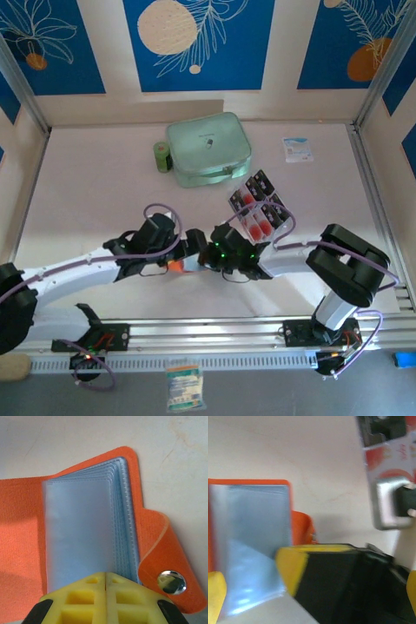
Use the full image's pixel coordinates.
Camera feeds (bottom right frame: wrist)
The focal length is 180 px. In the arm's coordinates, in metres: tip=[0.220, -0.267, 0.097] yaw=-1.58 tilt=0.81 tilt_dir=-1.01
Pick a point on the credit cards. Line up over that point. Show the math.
Credit cards: pixel (409, 439)
Spot straight below the gripper: (256, 553)
Error right in the picture ≈ 0.182 m
Error up in the picture ≈ 0.119 m
Picture right, in the arm's axes = (cos(yaw), sin(yaw)) = (cos(-1.58), sin(-1.58)) = (-0.009, -1.000)
Picture up, in the arm's axes = (-sin(yaw), cos(yaw)) = (1.000, -0.009)
Move = error right * picture right + error up * picture up = 0.182 * (-0.009, -1.000) + 0.119 * (1.000, -0.009) = (0.117, -0.183) m
New position = tip + move = (0.220, -0.267) + (0.117, -0.183) = (0.337, -0.450) m
Length of the move = sqrt(0.117^2 + (-0.183)^2) = 0.217 m
Already lined up (within 0.02 m)? 0.217 >= 0.02, so no
